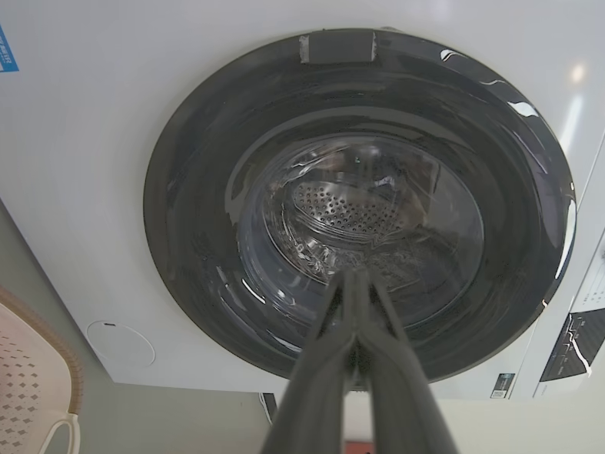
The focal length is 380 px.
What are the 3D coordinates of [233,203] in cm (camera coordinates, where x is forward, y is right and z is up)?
(42.3, -7.4, 2.5)

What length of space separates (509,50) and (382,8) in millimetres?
111

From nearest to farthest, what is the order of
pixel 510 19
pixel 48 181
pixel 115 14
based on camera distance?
pixel 510 19
pixel 115 14
pixel 48 181

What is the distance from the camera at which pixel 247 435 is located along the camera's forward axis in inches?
45.93

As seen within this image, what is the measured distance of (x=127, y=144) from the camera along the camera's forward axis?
1.330ft

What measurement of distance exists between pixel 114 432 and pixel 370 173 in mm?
651

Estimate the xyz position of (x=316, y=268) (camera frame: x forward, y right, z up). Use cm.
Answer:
(50.8, 2.0, -5.7)

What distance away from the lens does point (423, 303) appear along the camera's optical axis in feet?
1.57

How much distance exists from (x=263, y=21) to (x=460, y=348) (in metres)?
0.43

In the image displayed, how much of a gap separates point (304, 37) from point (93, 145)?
25.7 cm

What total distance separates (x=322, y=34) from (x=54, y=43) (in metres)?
0.25

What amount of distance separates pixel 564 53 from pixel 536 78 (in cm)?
2.8

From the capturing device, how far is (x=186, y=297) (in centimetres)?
48.3

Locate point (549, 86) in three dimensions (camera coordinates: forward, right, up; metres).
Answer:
(0.292, 0.213, 0.123)

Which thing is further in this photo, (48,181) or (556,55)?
(48,181)

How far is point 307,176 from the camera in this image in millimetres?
418

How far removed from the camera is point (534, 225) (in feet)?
1.12

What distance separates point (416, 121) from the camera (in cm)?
32.2

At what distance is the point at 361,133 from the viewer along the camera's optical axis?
35.3cm

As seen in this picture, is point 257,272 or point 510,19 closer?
point 510,19

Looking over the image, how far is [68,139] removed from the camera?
0.42 m

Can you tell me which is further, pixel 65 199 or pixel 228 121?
pixel 65 199

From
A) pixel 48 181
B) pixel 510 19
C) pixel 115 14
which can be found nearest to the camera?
pixel 510 19
